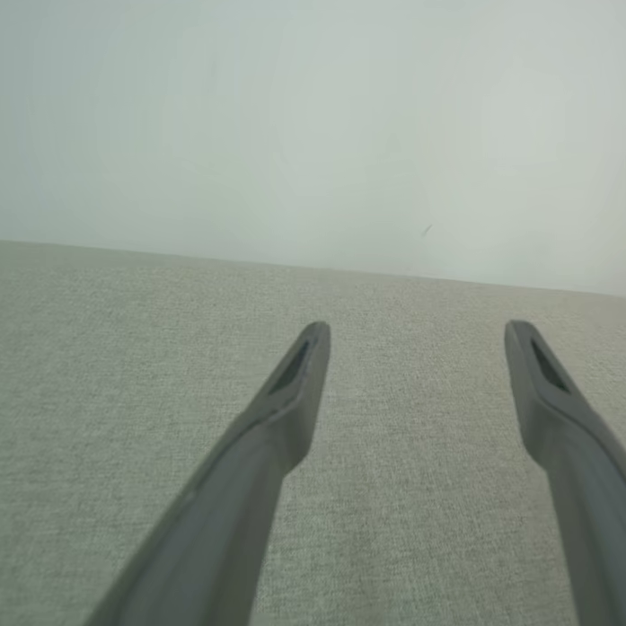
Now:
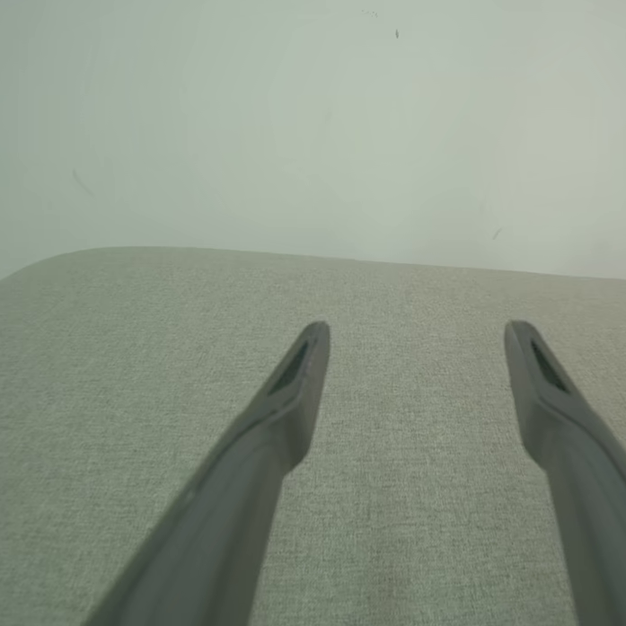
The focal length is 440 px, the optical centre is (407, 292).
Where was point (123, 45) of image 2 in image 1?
out of view
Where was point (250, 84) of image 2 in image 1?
[106, 23]
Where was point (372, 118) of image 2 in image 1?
[274, 81]
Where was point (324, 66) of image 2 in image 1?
[210, 7]
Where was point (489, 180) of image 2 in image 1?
[419, 170]
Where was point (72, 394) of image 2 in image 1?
out of view
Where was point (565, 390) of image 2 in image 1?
on the gripper
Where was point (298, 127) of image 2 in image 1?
[175, 86]
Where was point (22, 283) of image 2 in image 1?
out of view
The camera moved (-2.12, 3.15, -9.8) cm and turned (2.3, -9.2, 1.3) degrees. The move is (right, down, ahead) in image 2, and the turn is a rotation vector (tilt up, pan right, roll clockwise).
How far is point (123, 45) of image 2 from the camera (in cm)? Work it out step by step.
Same point in image 1: out of view, so can't triangulate
Depth ≈ 50.3 cm
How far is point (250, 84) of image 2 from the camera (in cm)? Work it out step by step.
Same point in image 1: (106, 23)
Lens distortion: too large to triangulate
Depth ≈ 53.3 cm
